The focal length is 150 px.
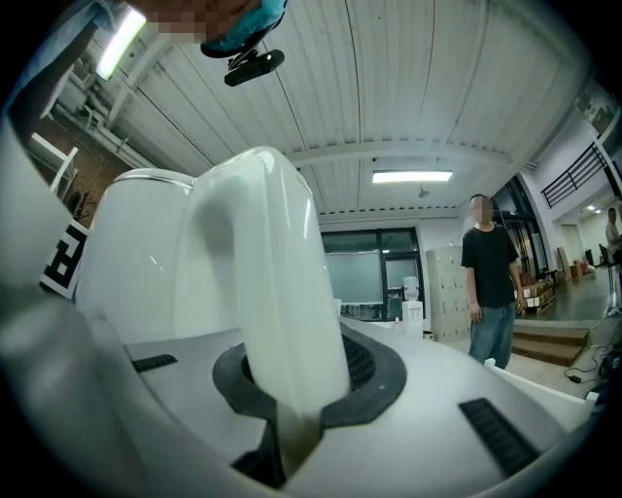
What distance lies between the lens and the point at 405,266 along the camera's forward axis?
10.160 ft

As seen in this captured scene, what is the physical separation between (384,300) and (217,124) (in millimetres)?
4244

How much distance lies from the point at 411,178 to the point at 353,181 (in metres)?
0.978

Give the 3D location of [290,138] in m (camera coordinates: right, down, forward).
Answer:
(-0.289, -1.340, 1.615)

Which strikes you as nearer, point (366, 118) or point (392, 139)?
point (366, 118)

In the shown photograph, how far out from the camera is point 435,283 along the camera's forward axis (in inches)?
90.78

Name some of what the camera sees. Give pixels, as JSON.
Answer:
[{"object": "person", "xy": [491, 283]}, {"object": "handle", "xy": [277, 283]}]

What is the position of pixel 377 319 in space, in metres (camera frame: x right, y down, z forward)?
(1.441, 1.679, 2.903)

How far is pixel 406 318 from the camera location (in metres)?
2.211

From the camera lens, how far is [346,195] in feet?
9.081

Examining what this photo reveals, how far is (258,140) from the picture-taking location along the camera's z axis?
1.623 meters

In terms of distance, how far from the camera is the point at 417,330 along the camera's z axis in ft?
6.751

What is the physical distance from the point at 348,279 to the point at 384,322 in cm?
122.7

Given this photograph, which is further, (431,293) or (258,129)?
(431,293)

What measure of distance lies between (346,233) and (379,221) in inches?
34.44

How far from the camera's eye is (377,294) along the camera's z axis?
306.0 centimetres

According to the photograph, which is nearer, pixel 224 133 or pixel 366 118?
pixel 366 118

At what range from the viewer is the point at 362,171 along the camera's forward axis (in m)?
2.134
